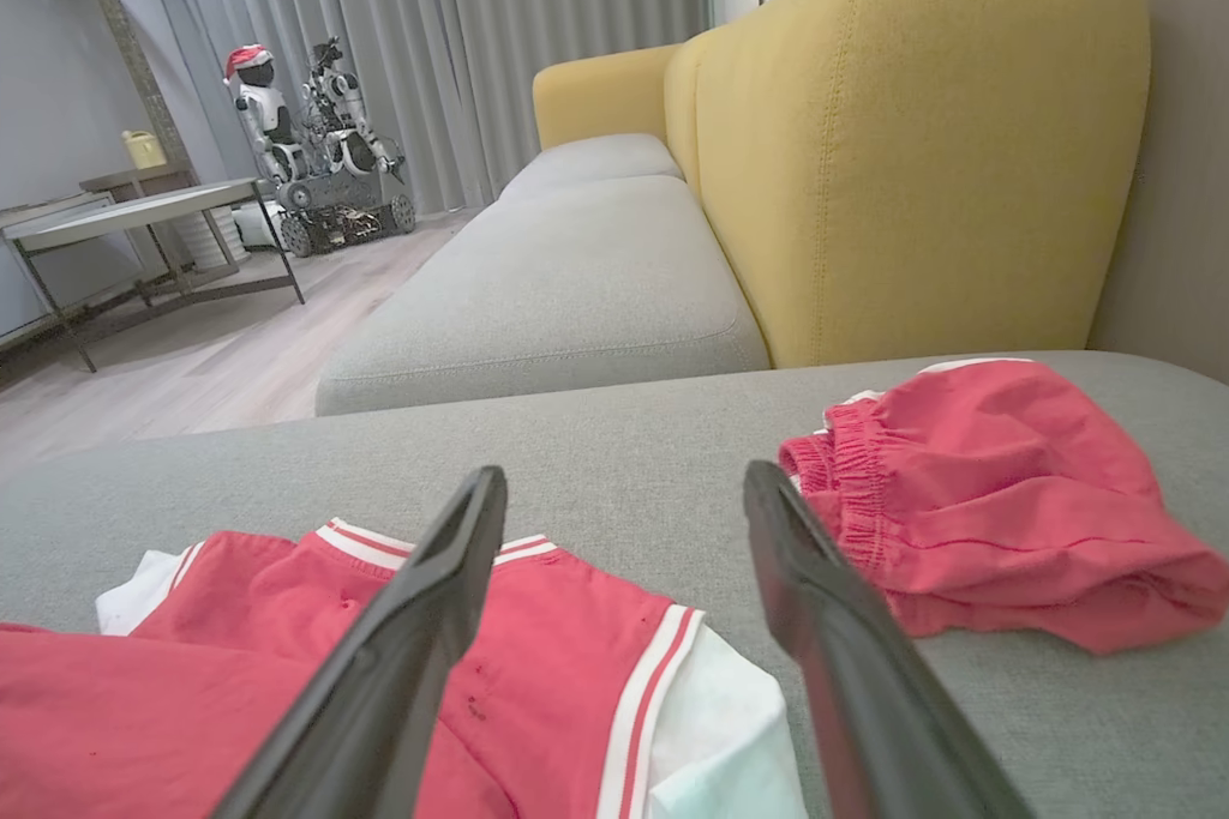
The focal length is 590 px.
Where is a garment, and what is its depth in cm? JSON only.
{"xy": [976, 481], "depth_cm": 25.1}
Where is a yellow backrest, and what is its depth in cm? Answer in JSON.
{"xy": [922, 91], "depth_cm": 48.9}
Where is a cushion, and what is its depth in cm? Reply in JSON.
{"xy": [575, 295], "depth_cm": 76.2}
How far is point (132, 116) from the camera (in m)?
2.939
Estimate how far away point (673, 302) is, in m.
0.736
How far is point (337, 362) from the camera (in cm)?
74.7
